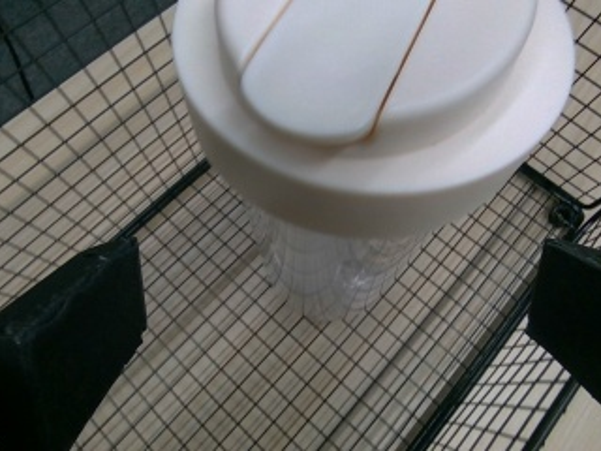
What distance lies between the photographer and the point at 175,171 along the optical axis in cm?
27.4

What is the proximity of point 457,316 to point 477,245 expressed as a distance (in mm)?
48

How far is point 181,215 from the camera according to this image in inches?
10.38

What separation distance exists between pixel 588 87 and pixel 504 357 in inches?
8.37

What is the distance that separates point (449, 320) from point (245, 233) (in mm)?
135

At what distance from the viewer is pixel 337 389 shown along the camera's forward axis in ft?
0.747

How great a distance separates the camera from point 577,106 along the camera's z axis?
11.53 inches

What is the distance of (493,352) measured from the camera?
23.2cm

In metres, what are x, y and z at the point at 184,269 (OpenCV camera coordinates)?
(-0.071, 0.027, 0.252)

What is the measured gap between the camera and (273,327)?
239 mm

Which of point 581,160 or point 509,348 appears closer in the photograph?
point 509,348

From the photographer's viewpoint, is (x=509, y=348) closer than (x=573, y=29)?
Yes

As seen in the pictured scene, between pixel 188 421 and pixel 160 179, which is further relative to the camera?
pixel 160 179

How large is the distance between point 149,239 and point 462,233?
0.652ft

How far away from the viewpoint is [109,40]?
1.097m

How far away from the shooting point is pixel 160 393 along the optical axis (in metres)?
0.227

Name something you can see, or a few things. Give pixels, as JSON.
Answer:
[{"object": "white lid", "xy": [370, 85]}]

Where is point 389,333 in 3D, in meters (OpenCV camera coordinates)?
(0.052, 0.063, 0.238)
